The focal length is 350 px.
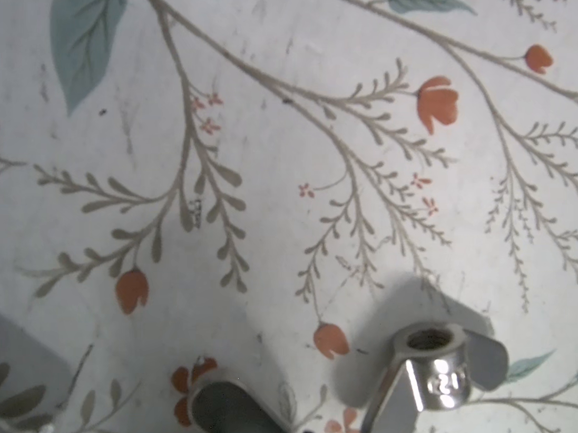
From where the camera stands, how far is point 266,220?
0.098 m

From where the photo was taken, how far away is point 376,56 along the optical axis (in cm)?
11.0

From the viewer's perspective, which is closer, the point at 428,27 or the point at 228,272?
the point at 228,272

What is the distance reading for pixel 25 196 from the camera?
0.262 ft

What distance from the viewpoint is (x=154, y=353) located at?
3.44 inches

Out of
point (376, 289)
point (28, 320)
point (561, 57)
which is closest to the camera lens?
point (28, 320)

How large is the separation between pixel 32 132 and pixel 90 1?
0.106ft

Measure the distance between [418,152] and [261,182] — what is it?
50 mm

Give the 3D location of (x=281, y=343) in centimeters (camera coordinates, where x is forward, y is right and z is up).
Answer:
(9.8, -0.2, -3.4)

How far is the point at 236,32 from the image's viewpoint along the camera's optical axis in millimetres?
97

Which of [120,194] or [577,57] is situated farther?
[577,57]

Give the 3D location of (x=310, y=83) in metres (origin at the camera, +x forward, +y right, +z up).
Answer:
(0.103, 0.005, 0.034)

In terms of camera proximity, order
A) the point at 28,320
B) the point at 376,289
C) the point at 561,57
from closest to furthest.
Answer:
the point at 28,320 < the point at 376,289 < the point at 561,57

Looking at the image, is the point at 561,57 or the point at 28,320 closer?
the point at 28,320

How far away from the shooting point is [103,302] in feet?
0.276

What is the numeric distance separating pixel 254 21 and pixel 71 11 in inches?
1.74

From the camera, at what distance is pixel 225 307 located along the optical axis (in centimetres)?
9.3

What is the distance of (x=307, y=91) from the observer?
0.337 ft

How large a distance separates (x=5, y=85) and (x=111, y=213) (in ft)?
0.115

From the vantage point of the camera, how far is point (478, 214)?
0.120 meters

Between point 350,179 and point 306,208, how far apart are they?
1.6cm

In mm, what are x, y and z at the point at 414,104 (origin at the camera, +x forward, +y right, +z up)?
(113, 37, 31)

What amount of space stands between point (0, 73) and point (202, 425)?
0.090 m
